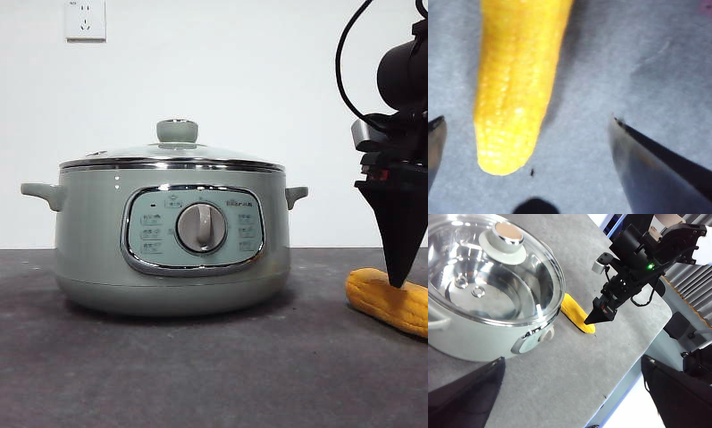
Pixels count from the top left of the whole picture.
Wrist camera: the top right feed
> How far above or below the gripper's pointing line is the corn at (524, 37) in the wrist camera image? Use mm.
Up: 41 mm
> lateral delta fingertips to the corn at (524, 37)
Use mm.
Left: 3 mm
